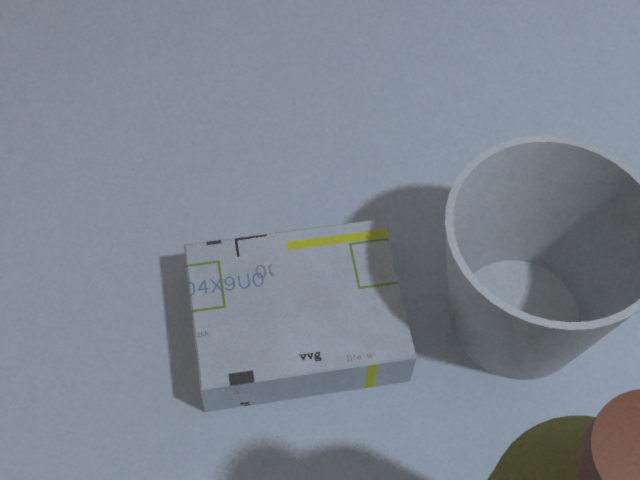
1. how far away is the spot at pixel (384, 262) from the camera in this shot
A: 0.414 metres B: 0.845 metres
A
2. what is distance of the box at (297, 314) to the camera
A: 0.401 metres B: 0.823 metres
A
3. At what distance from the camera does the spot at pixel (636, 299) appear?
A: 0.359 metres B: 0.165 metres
A
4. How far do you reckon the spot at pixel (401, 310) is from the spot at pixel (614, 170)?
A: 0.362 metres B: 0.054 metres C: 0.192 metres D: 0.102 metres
D
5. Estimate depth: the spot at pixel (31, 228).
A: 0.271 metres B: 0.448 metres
B
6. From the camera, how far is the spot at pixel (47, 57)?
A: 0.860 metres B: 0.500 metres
B
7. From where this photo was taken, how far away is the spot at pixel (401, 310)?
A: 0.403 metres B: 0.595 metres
A
